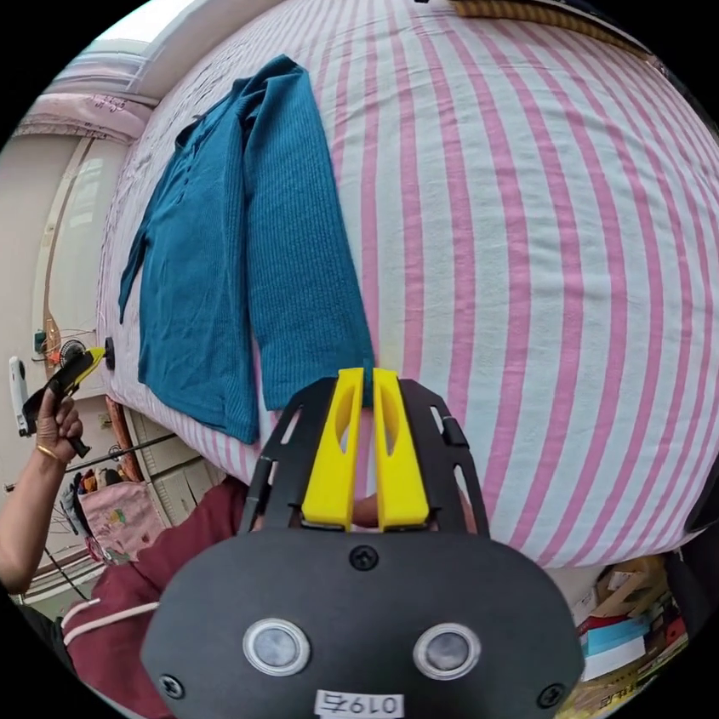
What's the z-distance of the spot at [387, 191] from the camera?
Approximately 0.153 metres.
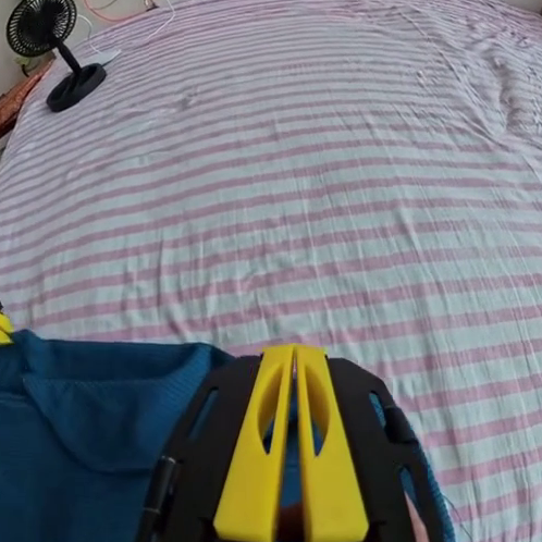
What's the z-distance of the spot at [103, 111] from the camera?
Approximately 0.561 metres.
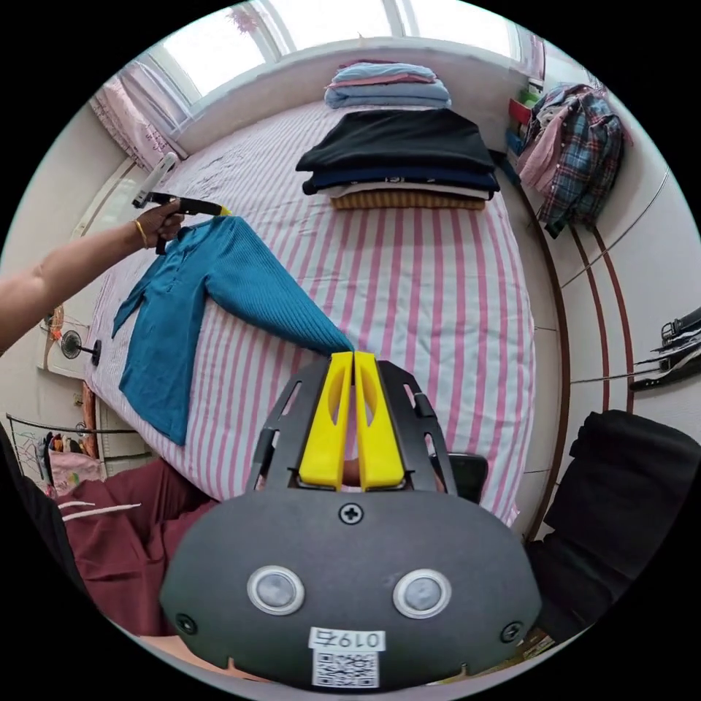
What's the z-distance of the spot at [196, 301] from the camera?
Approximately 0.410 metres.
